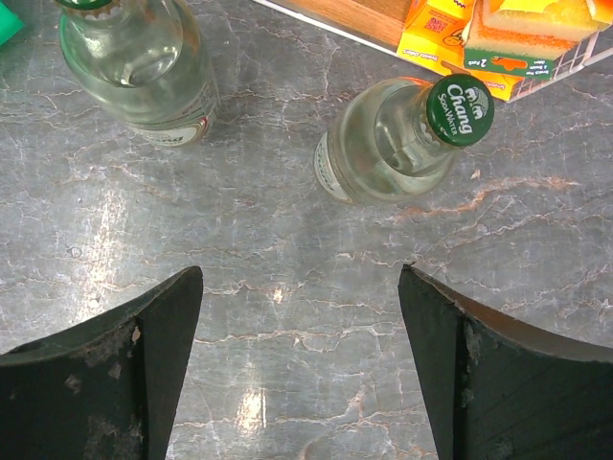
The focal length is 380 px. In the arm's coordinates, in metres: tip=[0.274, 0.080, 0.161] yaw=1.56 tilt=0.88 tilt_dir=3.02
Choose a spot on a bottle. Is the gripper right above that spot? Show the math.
Bottle: pixel (137, 55)
Where the gripper would land: (275, 252)
Error right in the image ≈ -0.064 m
Error up in the image ≈ 0.089 m
Image right, in the arm's axes = (cos(yaw), sin(yaw)) = (cos(1.56), sin(1.56)) = (0.011, 1.000)
Image up, in the arm's axes = (-sin(yaw), cos(yaw)) = (-1.000, 0.011)
Move = error right × image right + error up × image up = -0.064 × (0.011, 1.000) + 0.089 × (-1.000, 0.011) = (-0.090, -0.063) m
Goal = tip + move = (0.274, 0.080) + (-0.090, -0.063) = (0.184, 0.017) m
Distance to move = √((-0.090)² + (-0.063)²) = 0.110 m
Lined up (within 0.02 m)? 0.110 ≥ 0.02, so no
